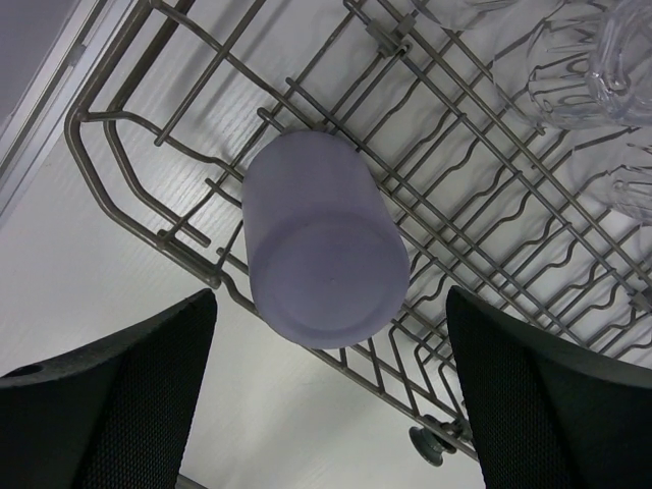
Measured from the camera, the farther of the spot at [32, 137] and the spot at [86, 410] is the spot at [32, 137].
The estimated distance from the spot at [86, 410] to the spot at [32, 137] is 27.2 cm.
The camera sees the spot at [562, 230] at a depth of 29.8 cm.
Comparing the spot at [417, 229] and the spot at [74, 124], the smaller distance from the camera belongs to the spot at [74, 124].
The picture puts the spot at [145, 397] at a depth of 9.3 cm.
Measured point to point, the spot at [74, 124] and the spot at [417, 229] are 21.6 cm apart.
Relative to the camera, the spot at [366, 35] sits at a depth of 24.6 cm.
